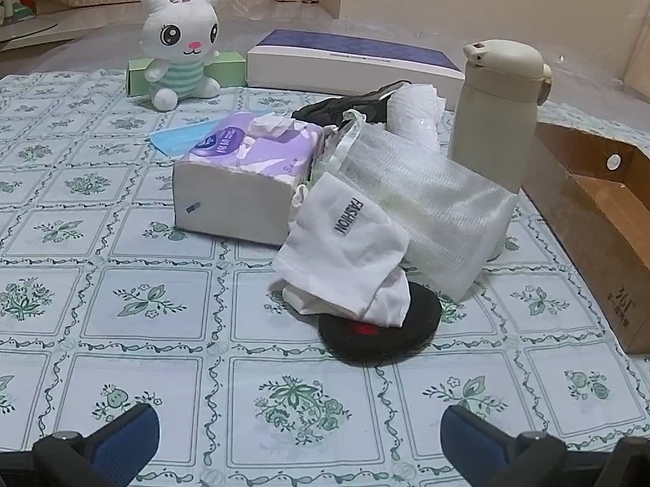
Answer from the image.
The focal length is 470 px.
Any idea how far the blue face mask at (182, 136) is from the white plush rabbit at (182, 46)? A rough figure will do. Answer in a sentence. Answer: That's roughly 0.16 metres.
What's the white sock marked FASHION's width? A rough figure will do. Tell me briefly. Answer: Best guess: 0.09 metres.
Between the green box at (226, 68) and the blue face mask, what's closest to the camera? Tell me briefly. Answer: The blue face mask, by the look of it.
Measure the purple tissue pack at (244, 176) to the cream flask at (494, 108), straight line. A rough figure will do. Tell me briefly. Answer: Roughly 0.19 metres.
